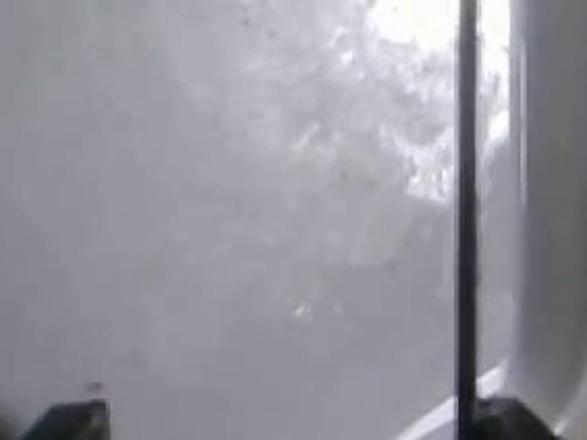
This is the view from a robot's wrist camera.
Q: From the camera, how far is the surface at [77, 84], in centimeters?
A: About 12.0cm.
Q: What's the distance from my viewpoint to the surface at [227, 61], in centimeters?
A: About 13.7cm.
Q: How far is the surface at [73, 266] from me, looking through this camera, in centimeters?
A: About 12.3cm.
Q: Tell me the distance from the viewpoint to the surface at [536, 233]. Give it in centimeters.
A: About 20.6cm.
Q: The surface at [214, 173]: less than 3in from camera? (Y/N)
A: N.
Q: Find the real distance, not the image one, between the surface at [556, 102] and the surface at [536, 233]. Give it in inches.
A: About 1.0in.
